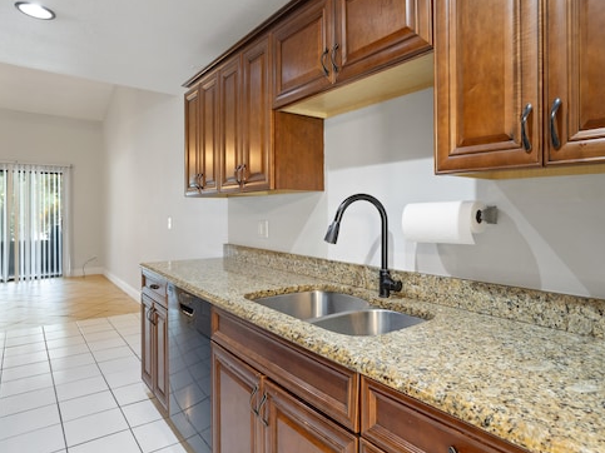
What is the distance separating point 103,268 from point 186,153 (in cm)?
563

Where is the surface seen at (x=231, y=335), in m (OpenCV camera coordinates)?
(-0.28, 0.43, 1.53)

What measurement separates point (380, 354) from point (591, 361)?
496 mm

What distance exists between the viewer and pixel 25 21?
2105mm

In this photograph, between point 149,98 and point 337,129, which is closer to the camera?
point 337,129

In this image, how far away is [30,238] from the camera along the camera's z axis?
6.78m

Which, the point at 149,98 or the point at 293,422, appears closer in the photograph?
the point at 293,422

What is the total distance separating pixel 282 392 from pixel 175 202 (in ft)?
10.6

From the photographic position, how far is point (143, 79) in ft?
9.72

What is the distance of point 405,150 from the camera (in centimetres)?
159

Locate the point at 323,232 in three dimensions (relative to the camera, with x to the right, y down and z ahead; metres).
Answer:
(0.12, 0.03, 2.05)

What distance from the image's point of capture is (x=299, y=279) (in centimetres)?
200

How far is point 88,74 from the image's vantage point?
113 inches

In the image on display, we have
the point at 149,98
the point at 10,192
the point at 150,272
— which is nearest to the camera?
the point at 150,272

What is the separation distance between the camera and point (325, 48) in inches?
58.0

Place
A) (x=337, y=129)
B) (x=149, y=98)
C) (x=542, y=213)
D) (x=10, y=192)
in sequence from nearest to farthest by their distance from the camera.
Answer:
1. (x=542, y=213)
2. (x=337, y=129)
3. (x=149, y=98)
4. (x=10, y=192)

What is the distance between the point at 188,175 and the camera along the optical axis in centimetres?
276

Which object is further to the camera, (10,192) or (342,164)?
(10,192)

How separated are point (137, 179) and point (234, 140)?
367 cm

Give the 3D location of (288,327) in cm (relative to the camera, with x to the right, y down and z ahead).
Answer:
(-4, 31, 117)

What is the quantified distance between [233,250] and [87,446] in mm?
1367

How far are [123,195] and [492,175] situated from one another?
5907mm

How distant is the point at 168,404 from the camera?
217cm
